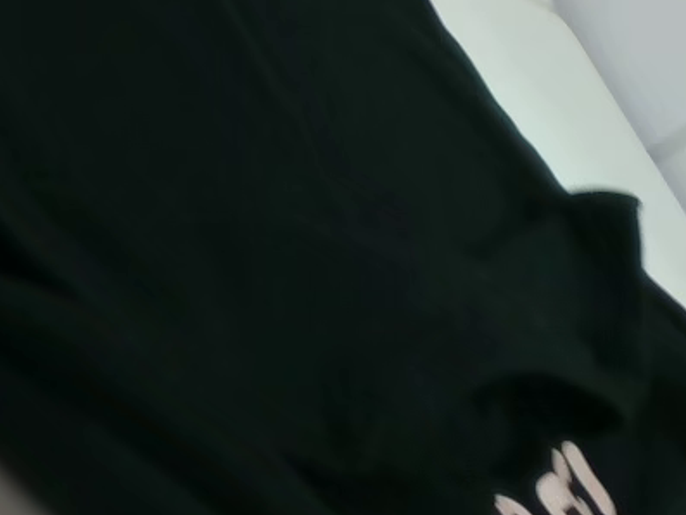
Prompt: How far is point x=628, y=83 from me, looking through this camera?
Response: 0.978 m

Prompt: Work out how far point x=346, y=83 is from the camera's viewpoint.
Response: 0.453 m

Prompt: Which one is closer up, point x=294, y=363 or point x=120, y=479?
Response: point x=120, y=479

